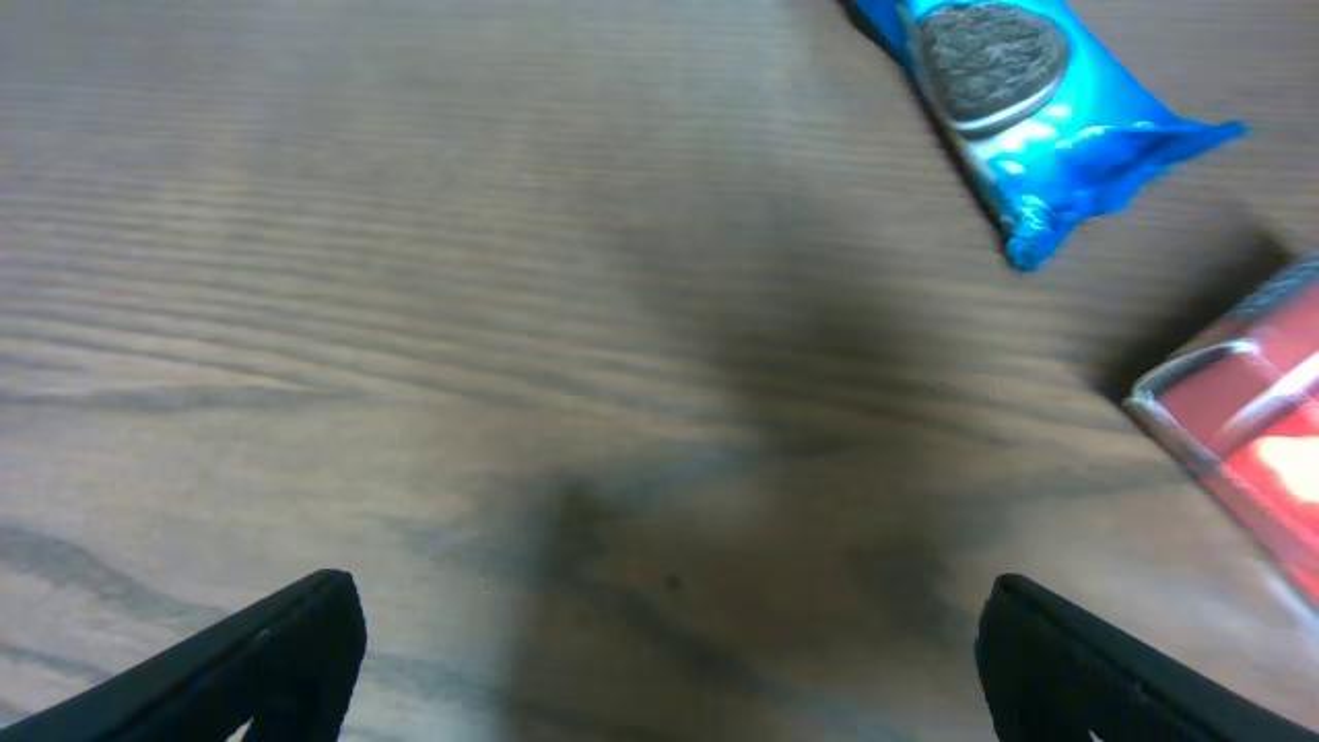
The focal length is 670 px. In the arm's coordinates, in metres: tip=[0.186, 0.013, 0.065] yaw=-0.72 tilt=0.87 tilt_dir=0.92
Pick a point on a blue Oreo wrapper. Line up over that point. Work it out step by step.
Blue Oreo wrapper: at (1064, 135)
Going straight down, the gripper lands at: (681, 630)
Offset right in the picture ~ 0.100 m
Offset up in the picture ~ 0.118 m
Picture right, in the arm's axes = (cos(yaw), sin(yaw)) = (cos(-0.72), sin(-0.72)) = (0.752, -0.659)
Picture up, in the arm's axes = (-sin(yaw), cos(yaw)) = (0.659, 0.752)
Move = offset right * picture right + offset up * picture up = 0.100 * (0.752, -0.659) + 0.118 * (0.659, 0.752) = (0.153, 0.023) m
New position = tip + move = (0.186, 0.013) + (0.153, 0.023) = (0.339, 0.036) m
Length of the move = sqrt(0.153**2 + 0.023**2) = 0.155 m
Lined up before the move (within 0.02 m)? 0.155 >= 0.02, so no
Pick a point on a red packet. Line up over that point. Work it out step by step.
Red packet: at (1225, 405)
Going straight down, the gripper lands at: (681, 630)
Offset right in the picture ~ 0.118 m
Offset up in the picture ~ 0.044 m
Picture right, in the arm's axes = (cos(yaw), sin(yaw)) = (cos(-0.72), sin(-0.72)) = (0.752, -0.659)
Picture up, in the arm's axes = (-sin(yaw), cos(yaw)) = (0.659, 0.752)
Move = offset right * picture right + offset up * picture up = 0.118 * (0.752, -0.659) + 0.044 * (0.659, 0.752) = (0.118, -0.045) m
New position = tip + move = (0.186, 0.013) + (0.118, -0.045) = (0.304, -0.032) m
Length of the move = sqrt(0.118**2 + (-0.045)**2) = 0.126 m
Lined up before the move (within 0.02 m)? 0.126 >= 0.02, so no
